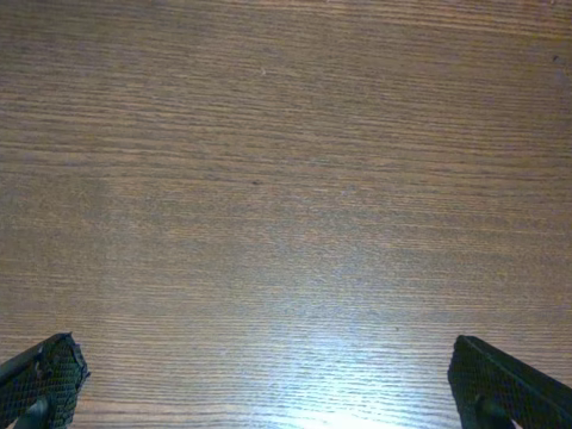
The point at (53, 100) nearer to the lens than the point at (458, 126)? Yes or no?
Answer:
yes
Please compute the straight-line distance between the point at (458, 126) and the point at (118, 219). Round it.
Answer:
The point at (458, 126) and the point at (118, 219) sit about 22 cm from each other.
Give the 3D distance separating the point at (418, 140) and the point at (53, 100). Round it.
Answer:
The Euclidean distance from the point at (418, 140) to the point at (53, 100) measures 22 cm.
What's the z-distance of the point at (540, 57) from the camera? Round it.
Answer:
The distance between the lens and the point at (540, 57) is 26 cm.
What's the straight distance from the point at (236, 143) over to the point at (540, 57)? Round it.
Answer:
Measured point to point, the point at (236, 143) and the point at (540, 57) are 21 cm apart.
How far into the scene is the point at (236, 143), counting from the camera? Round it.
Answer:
The picture puts the point at (236, 143) at a depth of 23 cm.
